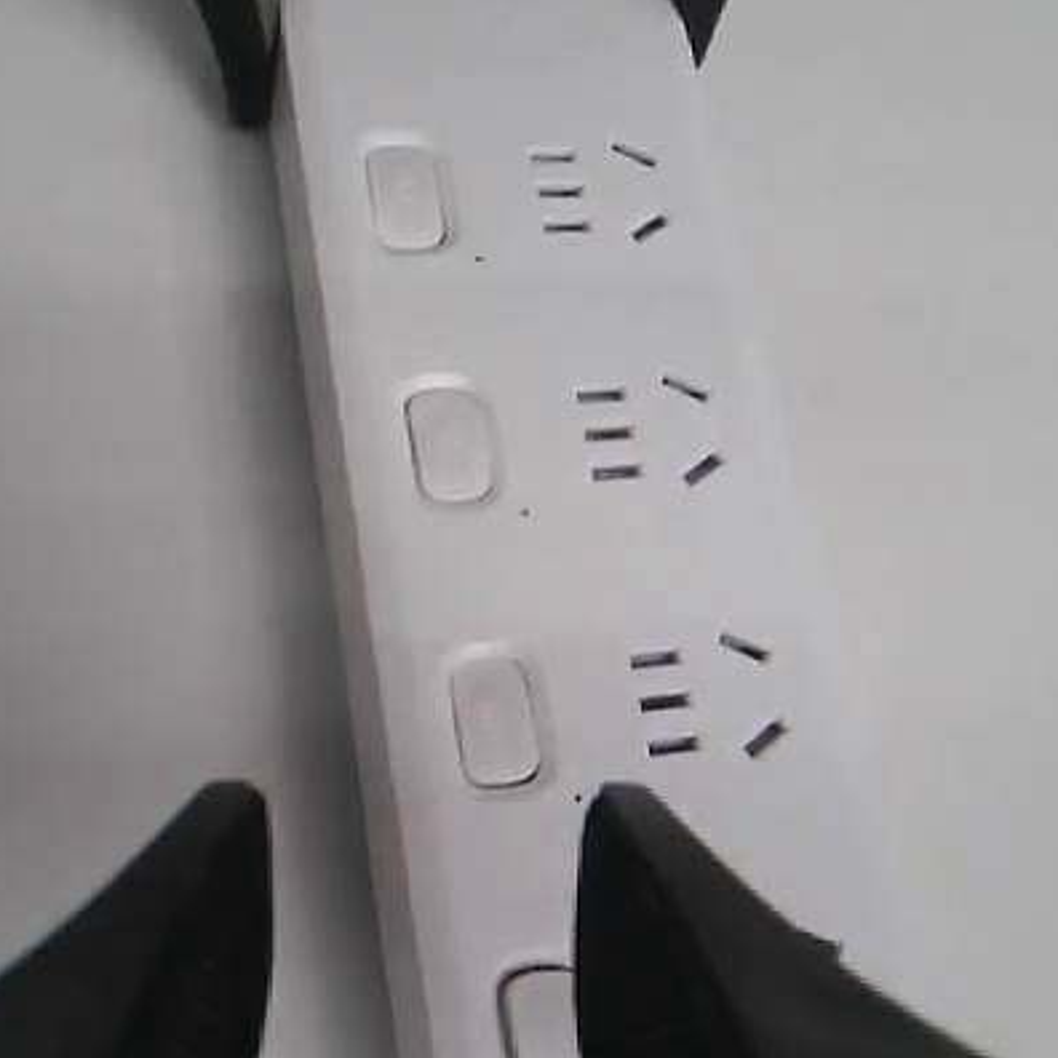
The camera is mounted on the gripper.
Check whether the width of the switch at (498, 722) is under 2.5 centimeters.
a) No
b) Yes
b
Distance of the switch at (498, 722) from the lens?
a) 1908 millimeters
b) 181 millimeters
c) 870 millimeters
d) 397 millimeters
b
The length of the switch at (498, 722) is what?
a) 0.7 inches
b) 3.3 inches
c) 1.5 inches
a
